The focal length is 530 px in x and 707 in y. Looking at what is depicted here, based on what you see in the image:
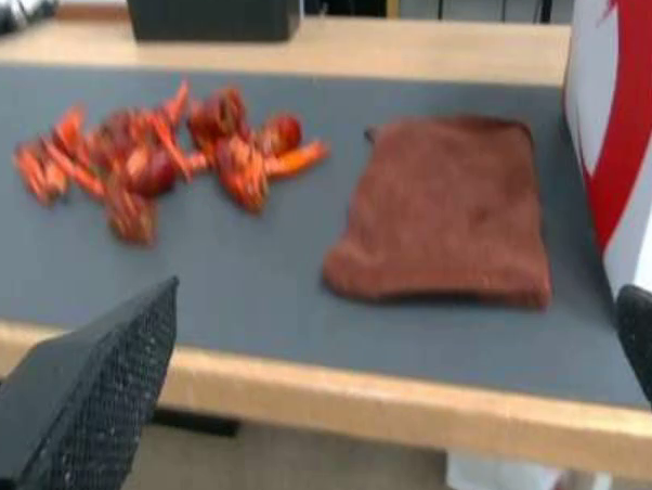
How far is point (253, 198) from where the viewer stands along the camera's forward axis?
393mm

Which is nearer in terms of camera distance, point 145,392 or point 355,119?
point 145,392

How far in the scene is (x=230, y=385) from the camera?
0.906 feet

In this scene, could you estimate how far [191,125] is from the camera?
46.3 cm

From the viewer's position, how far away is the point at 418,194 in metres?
0.36

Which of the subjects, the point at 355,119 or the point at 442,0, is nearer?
the point at 355,119

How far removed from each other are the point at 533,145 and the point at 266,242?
252 millimetres

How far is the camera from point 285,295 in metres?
0.32

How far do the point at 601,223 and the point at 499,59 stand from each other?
1.280 ft

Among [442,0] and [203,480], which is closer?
[203,480]

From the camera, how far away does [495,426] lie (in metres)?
0.25

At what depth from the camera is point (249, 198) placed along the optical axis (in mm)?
395

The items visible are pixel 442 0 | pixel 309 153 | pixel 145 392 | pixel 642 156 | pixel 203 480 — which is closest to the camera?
pixel 145 392

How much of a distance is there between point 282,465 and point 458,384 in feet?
3.57

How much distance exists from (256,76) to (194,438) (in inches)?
35.74

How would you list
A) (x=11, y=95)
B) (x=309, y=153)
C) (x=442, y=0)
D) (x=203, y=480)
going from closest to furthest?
(x=309, y=153)
(x=11, y=95)
(x=203, y=480)
(x=442, y=0)

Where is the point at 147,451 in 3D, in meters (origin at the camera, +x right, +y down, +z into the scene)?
(-0.443, 0.389, 1.324)

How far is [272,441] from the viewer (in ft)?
4.34

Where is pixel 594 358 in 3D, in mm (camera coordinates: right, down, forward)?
(139, 44, 265)

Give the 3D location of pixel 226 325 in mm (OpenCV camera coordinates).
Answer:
(-56, 35, 302)

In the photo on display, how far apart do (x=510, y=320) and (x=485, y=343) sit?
0.02 meters

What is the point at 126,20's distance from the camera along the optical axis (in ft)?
2.92

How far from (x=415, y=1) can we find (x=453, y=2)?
0.19 meters
